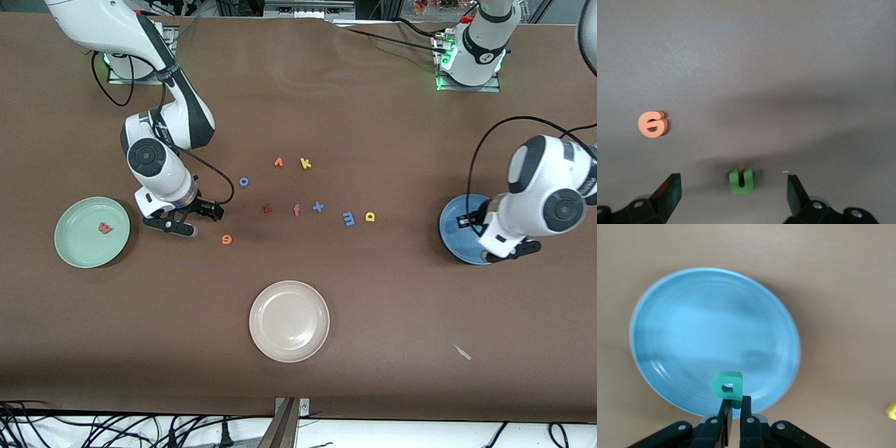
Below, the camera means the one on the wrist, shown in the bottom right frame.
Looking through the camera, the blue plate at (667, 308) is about 21.1 centimetres away.
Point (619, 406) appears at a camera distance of 28.4 centimetres.
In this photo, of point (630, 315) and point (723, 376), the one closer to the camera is point (723, 376).
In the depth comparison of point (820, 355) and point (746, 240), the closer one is point (746, 240).
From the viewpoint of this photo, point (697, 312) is 21.6 centimetres away.
